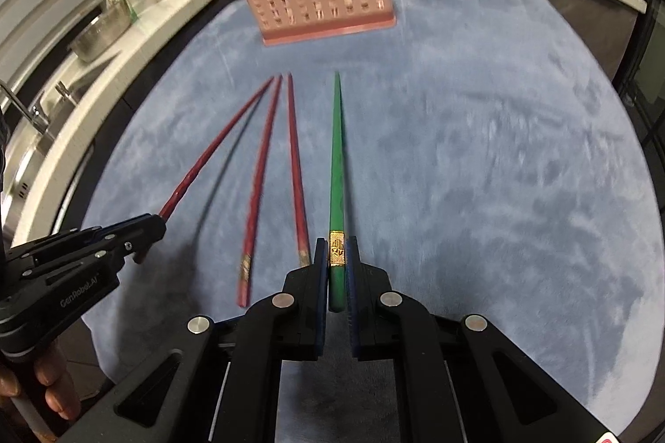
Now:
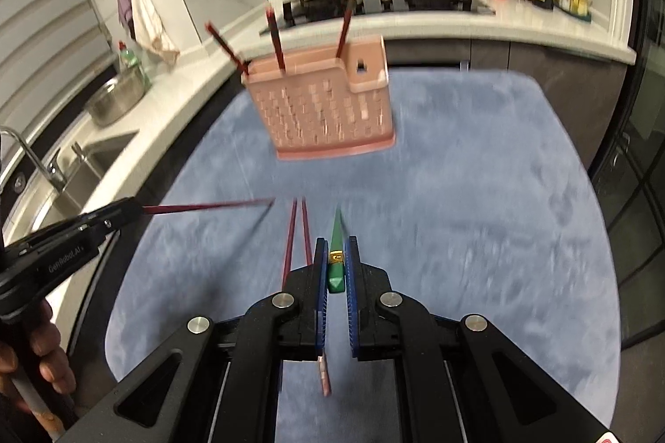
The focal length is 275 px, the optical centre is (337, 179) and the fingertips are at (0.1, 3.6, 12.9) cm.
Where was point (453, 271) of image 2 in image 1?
[476, 141]
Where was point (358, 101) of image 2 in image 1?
out of view
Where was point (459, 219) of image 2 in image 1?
[476, 90]
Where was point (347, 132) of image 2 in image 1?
[341, 8]
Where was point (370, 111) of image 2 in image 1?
out of view
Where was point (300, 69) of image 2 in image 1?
out of view
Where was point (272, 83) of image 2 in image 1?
out of view
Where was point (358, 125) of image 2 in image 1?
out of view
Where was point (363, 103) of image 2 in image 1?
out of view
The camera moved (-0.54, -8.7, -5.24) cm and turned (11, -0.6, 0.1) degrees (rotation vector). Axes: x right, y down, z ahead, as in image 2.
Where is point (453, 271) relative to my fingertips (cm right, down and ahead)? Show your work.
Same point in image 1: (476, 141)
Lens distortion: too large to triangulate
Estimated depth ≈ 25.4 cm
Right of the camera ≈ 12.0 cm
Down from the camera ≈ 9.4 cm
From the fingertips = (right, down, depth) − fingertips = (12.0, 9.4, 25.4) − (0.1, 3.6, 12.9) = (11.9, 5.8, 12.5) cm
Is that point where the fingertips would close? no
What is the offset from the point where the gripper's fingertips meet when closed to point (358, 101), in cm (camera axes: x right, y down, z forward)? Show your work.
Same point in image 1: out of view, so can't triangulate
Estimated depth ≈ 33.8 cm
Right of the camera ≈ 2.6 cm
Down from the camera ≈ -9.9 cm
From the fingertips = (right, down, depth) − fingertips = (2.6, -9.9, 33.8) − (0.1, 3.6, 12.9) = (2.5, -13.5, 20.9) cm
Is that point where the fingertips would close? no
